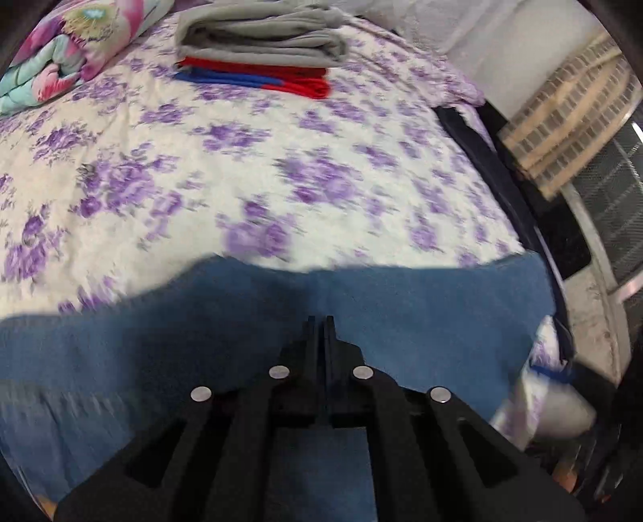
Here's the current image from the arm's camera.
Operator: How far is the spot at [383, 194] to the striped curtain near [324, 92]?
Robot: No striped curtain in view.
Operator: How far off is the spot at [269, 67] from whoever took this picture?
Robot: Approximately 230 mm.
